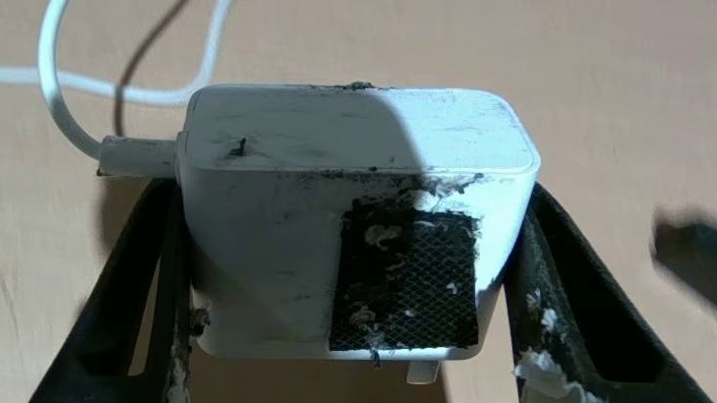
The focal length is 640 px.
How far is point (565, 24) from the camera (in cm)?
27.7
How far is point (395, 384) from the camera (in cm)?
20.9
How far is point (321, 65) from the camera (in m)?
0.251
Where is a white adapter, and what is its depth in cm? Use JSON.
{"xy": [304, 157], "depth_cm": 10.0}
